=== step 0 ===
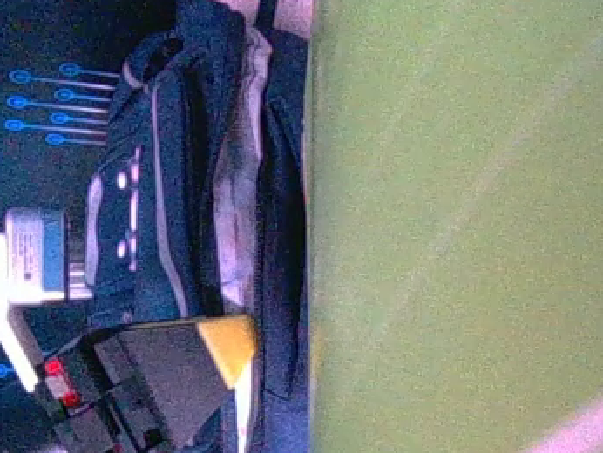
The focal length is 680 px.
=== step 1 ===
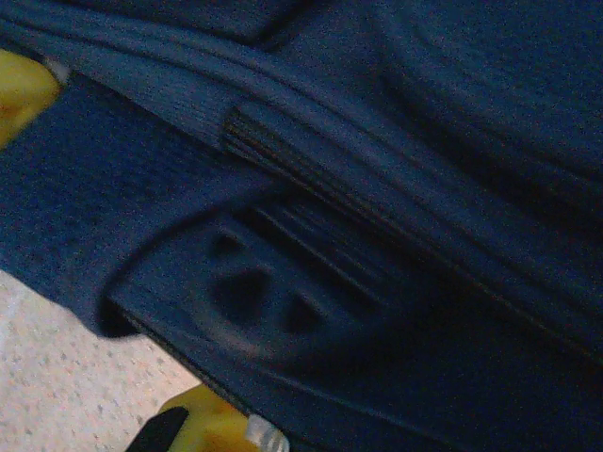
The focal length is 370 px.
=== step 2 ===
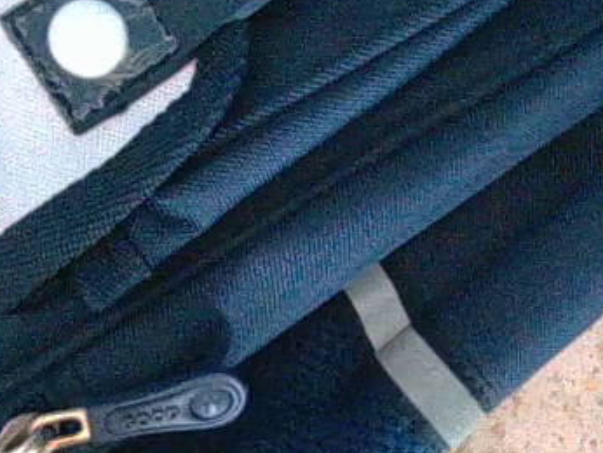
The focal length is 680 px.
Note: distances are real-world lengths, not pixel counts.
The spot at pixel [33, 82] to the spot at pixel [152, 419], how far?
2.6 inches
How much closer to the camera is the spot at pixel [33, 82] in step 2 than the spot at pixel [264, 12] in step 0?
11.7 inches
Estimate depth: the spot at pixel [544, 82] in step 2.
5.7 inches
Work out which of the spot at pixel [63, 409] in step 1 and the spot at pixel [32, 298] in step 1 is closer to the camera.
The spot at pixel [63, 409] in step 1
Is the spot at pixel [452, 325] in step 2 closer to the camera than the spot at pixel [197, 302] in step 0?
Yes
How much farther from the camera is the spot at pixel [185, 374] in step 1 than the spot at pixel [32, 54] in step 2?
1.7 inches
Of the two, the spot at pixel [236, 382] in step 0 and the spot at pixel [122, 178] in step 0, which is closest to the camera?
The spot at pixel [236, 382] in step 0
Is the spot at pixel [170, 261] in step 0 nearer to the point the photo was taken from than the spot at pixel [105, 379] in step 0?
No
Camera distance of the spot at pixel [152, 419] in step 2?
5.1 inches
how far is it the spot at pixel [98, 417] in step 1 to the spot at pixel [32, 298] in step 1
3.7 inches
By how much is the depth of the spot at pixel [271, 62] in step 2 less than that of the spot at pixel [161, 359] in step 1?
1.8 inches
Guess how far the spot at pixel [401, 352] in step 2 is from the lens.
5.7 inches
